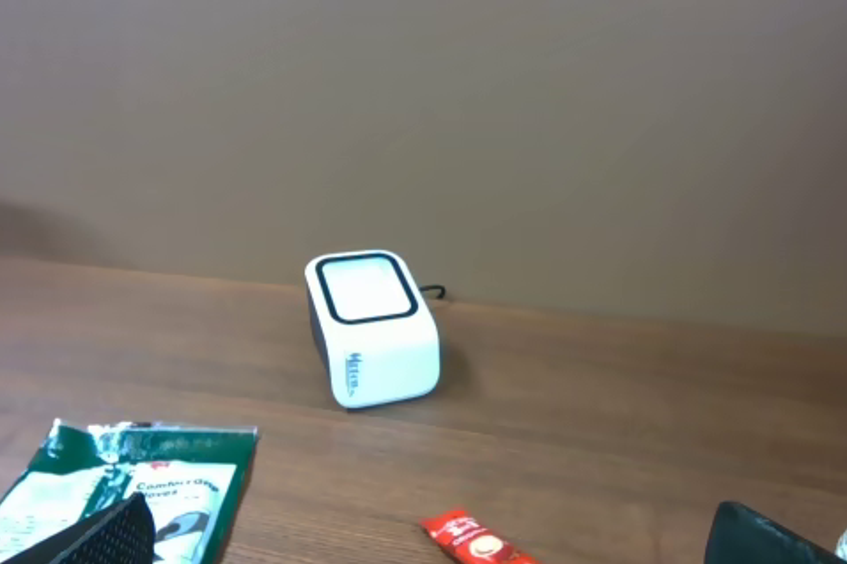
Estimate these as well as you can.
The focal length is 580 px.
gripper-frame offset to the packet near column 465, row 540?
[a] 2 centimetres to the right, 17 centimetres down, 17 centimetres forward [b] 2 centimetres to the right, 17 centimetres up, 17 centimetres forward
-> a
In which lateral direction, left or right, does the package near column 174, row 462 sit relative to the gripper?
[a] right [b] left
-> b
What forward advance puts the fingertips level with the package near column 174, row 462?
[a] 23 centimetres [b] 5 centimetres [c] 10 centimetres
-> a
